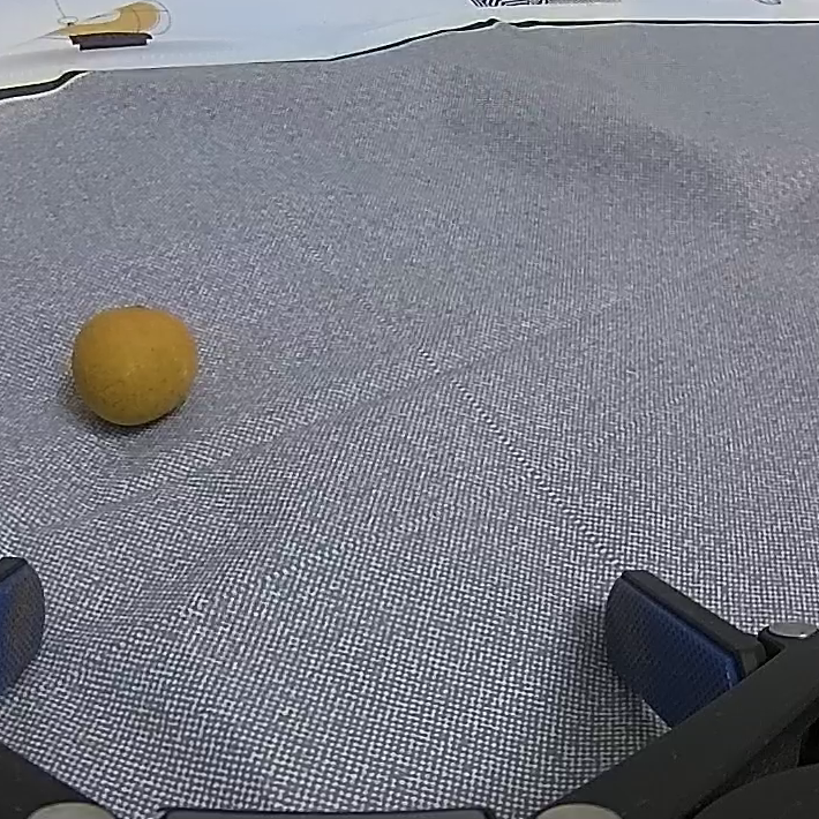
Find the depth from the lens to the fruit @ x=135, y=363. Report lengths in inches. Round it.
It's roughly 7 in from the lens.
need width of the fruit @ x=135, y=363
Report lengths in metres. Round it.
Somewhere near 0.03 m.
